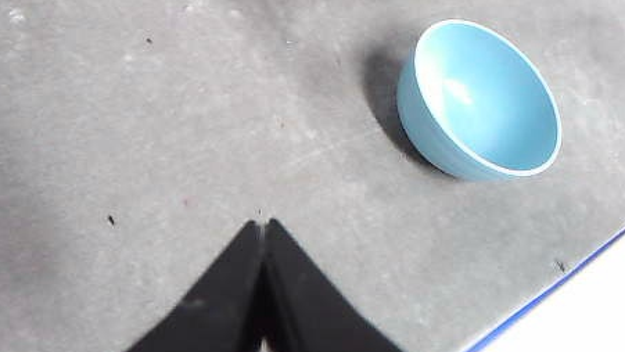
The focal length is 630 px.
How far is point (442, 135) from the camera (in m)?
0.405
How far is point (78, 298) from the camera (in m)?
0.314
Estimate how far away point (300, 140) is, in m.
0.421
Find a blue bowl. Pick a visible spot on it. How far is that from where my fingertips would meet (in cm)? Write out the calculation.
Where the fingertips would meet: at (269, 236), depth ~ 12.3 cm
Blue bowl: at (482, 99), depth ~ 49.1 cm
Ahead = object depth - fingertip depth = 49.1 - 12.3 = 36.8 cm
Right of the fingertips ~ 16.9 cm
Down from the fingertips ~ -1.9 cm
Straight-line distance = sqrt(ahead**2 + right**2 + down**2) = sqrt(36.8**2 + 16.9**2 + (-1.9)**2) = 40.5 cm
